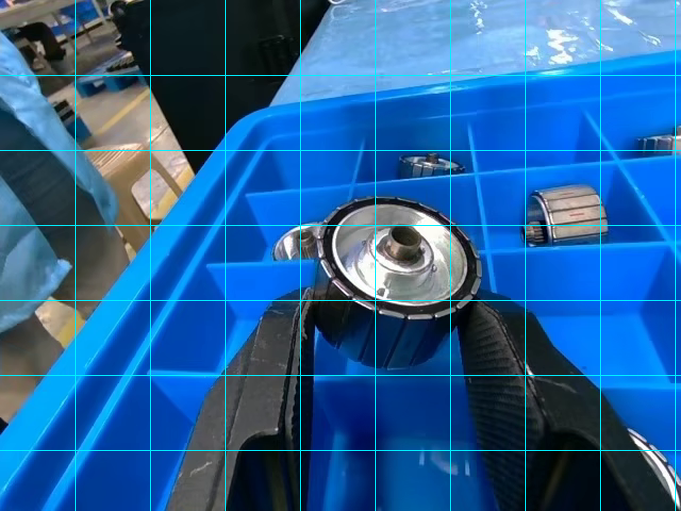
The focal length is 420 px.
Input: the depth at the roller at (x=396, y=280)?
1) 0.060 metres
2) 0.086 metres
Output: 2
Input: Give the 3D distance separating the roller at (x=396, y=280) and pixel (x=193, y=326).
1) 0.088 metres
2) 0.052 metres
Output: 1
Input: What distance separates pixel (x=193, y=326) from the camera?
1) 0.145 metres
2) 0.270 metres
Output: 1
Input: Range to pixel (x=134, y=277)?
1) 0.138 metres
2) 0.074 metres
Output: 1
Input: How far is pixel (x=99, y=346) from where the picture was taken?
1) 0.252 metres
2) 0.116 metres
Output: 2
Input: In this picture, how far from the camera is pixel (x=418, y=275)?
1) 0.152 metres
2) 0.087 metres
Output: 2
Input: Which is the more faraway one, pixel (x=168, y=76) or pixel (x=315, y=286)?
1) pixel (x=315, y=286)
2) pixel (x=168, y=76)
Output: 2
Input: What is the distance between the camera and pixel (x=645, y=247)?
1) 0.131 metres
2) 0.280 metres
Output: 1
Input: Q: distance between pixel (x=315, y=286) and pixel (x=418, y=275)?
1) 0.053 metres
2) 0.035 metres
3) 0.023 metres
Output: 3
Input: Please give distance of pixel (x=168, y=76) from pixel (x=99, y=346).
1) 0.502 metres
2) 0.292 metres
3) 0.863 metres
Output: 3
